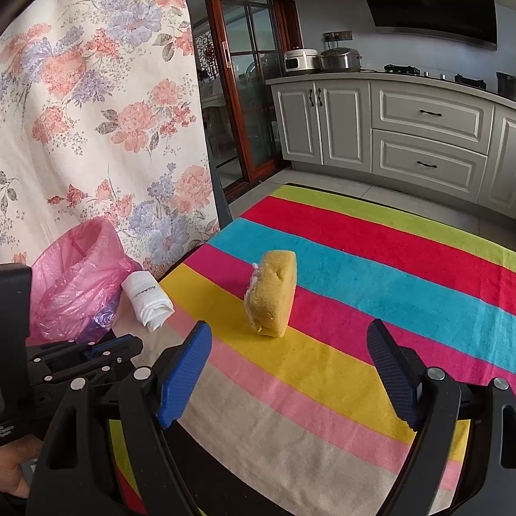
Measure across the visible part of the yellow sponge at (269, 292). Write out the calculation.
True size ≈ 7.2 cm
Opposite edges: (262, 334), (278, 250)
Size in pixels = √((278 − 262)² + (334 − 250)²) = 86 px
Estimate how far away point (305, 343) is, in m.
0.198
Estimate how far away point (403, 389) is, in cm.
7.1
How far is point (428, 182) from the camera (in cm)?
130.1
